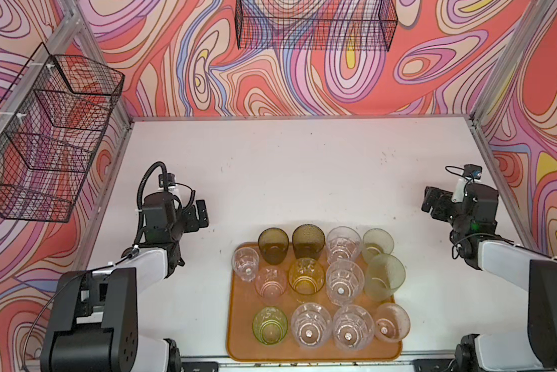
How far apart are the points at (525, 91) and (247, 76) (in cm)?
80.8
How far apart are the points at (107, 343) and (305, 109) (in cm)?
95.0
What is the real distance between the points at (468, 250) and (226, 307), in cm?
53.2
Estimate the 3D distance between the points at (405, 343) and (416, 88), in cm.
75.4
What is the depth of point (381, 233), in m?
0.881
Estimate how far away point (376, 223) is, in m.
0.987
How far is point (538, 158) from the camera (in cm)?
97.7
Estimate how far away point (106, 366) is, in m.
0.429
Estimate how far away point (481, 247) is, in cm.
66.7
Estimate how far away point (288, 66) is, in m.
1.122
